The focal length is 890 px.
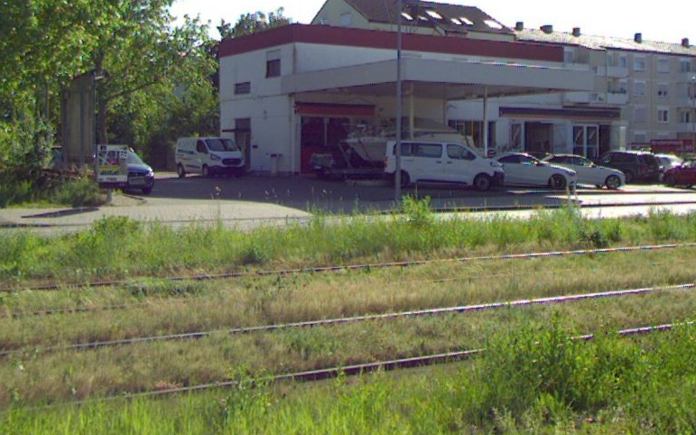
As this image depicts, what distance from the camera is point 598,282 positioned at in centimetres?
919

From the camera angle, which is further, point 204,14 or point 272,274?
point 204,14

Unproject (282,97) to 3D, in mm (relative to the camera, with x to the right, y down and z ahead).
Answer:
(-3335, -5739, 44070)

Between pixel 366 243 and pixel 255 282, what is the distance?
433 centimetres

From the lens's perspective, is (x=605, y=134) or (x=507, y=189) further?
(x=605, y=134)

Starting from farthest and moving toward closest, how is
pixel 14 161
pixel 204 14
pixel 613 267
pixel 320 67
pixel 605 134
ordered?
pixel 204 14, pixel 605 134, pixel 320 67, pixel 14 161, pixel 613 267

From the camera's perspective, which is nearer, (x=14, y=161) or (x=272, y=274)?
(x=272, y=274)

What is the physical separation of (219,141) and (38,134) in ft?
41.6

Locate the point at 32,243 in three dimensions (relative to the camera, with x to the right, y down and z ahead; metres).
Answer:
(-3.98, 0.31, 10.98)

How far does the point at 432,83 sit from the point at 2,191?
2548 cm

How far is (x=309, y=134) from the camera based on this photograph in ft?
161

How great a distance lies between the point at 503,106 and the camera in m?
51.2

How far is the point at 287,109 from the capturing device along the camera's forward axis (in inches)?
1718

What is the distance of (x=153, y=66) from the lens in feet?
232

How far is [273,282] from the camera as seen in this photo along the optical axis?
8293 mm

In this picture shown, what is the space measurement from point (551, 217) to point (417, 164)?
68.8 ft

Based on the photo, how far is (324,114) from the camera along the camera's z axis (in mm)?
44526

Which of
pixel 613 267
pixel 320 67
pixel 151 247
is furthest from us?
pixel 320 67

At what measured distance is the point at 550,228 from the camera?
587 inches

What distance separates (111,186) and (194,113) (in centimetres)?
3113

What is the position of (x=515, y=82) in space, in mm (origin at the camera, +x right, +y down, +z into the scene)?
(8111, -6394, 44051)

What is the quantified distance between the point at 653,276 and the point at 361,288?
331cm

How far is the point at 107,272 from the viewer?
9.42m
